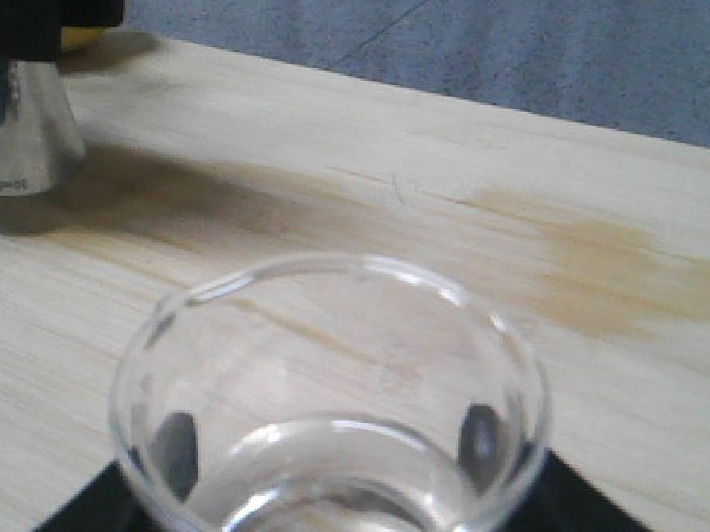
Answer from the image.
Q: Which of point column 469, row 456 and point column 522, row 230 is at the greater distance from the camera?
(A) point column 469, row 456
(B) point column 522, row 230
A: (B)
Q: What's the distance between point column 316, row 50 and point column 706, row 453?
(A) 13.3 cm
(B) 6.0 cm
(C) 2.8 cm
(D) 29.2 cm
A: (D)
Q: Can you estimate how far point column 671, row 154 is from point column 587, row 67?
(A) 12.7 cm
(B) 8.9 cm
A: (A)
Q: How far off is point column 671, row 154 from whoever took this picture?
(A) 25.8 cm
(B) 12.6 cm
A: (A)
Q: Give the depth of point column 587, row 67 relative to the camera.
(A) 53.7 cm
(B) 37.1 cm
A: (B)
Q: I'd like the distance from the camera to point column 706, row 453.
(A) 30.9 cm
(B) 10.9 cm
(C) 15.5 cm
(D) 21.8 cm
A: (C)
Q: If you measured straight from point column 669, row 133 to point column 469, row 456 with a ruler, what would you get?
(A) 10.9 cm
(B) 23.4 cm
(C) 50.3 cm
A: (B)
